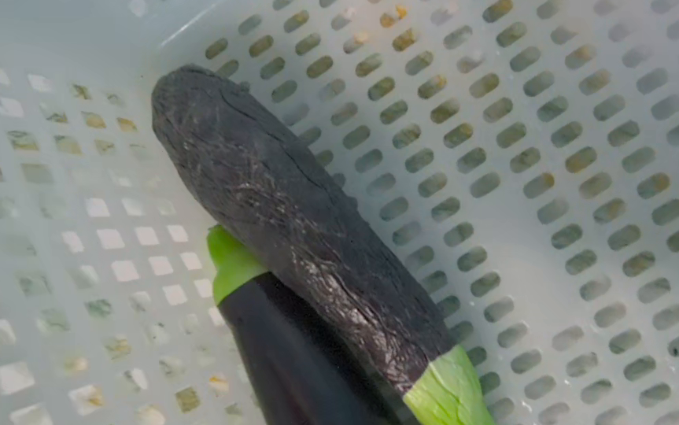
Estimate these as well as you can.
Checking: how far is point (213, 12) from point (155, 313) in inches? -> 4.4
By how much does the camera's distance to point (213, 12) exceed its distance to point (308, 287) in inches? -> 2.0
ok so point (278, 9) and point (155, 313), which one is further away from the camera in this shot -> point (278, 9)
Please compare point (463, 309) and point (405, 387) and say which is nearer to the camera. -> point (405, 387)
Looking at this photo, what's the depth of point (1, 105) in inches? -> 6.1
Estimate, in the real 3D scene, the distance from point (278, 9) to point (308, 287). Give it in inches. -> 4.2
